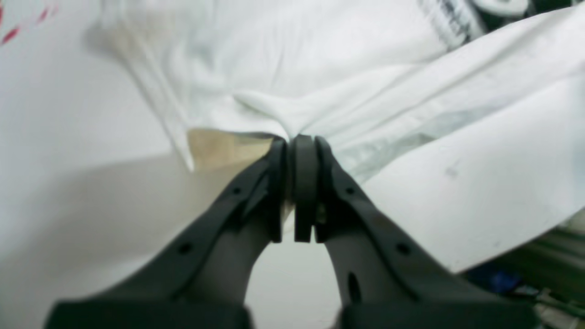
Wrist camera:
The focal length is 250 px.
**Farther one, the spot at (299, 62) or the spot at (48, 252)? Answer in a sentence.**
Ranking the spot at (299, 62) and the spot at (48, 252) by depth, the farther comes out as the spot at (48, 252).

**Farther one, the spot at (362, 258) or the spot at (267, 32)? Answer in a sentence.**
Ranking the spot at (362, 258) and the spot at (267, 32) by depth, the farther comes out as the spot at (267, 32).

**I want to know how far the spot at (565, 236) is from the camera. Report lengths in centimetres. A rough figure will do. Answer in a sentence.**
From where the picture was taken, the spot at (565, 236) is about 27 cm away.

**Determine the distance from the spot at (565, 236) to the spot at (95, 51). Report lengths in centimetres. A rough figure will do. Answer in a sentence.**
In the real scene, the spot at (565, 236) and the spot at (95, 51) are separated by 55 cm, point to point.

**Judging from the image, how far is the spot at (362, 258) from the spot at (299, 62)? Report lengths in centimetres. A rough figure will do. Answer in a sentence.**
Measured point to point, the spot at (362, 258) and the spot at (299, 62) are 21 cm apart.

